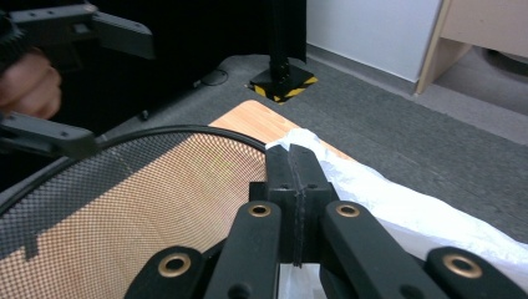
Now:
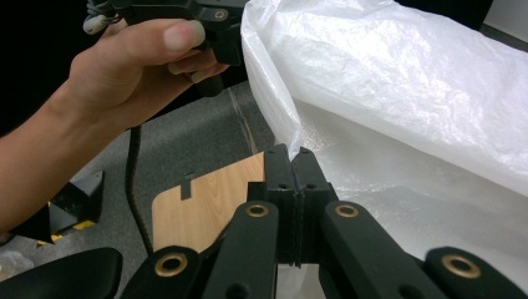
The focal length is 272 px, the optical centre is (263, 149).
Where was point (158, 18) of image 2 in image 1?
out of view
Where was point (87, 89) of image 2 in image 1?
out of view
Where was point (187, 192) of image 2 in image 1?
[33, 250]
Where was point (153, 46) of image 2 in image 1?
out of view
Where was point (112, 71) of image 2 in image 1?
out of view
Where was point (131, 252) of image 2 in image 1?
out of view
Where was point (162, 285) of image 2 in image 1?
on the gripper
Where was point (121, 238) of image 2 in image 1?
out of view
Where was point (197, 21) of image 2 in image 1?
out of view
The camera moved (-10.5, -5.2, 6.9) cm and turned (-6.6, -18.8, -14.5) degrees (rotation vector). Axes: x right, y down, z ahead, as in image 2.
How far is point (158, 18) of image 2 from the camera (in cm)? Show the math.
Same point in image 1: out of view, so can't triangulate
Depth by eye ≈ 15.3 cm
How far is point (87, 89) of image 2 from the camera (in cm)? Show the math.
Same point in image 1: out of view, so can't triangulate
Depth by eye ≈ 19.5 cm
